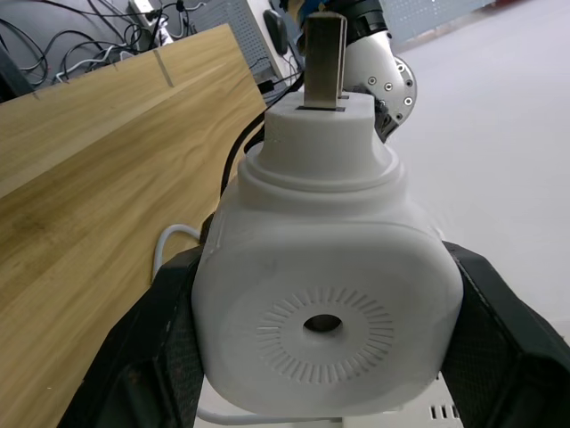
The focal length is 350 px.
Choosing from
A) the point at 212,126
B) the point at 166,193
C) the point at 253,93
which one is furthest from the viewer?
the point at 253,93

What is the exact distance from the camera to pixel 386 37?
0.812ft

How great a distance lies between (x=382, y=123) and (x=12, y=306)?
29.4 cm

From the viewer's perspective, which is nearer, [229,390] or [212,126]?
[229,390]

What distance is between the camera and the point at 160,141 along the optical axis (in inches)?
16.23

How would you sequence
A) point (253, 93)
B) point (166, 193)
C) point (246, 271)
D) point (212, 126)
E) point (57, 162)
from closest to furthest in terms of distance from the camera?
point (246, 271) < point (57, 162) < point (166, 193) < point (212, 126) < point (253, 93)

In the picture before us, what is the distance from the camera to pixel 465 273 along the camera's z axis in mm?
73

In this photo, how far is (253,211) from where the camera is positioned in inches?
2.82

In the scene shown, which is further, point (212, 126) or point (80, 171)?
point (212, 126)

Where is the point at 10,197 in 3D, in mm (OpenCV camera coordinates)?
(-205, -14, 254)

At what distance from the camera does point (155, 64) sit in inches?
16.96

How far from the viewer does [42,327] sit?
0.843ft

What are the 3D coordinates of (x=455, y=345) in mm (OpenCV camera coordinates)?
(37, 28, 75)

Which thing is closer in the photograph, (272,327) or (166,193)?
(272,327)

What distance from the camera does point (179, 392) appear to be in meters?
0.064

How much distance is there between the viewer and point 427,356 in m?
0.075

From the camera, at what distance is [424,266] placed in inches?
2.55

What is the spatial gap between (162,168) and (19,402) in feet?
0.824

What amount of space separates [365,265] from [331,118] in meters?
0.028

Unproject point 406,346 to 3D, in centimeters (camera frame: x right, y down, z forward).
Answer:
(2.6, 2.8, 7.4)

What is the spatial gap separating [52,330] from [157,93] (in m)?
0.289

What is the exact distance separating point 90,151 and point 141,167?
59 mm
